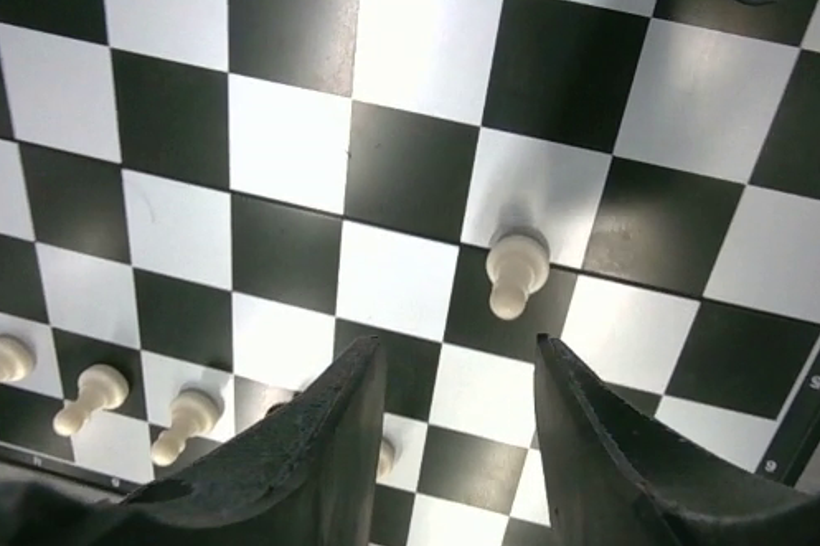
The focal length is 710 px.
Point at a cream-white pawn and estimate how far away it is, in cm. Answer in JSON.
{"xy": [195, 413], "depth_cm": 22.6}
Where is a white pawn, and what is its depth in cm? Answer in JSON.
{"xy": [5, 358], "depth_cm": 23.0}
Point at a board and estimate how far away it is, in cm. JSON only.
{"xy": [240, 111], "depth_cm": 17.7}
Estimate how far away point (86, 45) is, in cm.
17.6
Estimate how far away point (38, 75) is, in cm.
18.2
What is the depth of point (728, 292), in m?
0.178
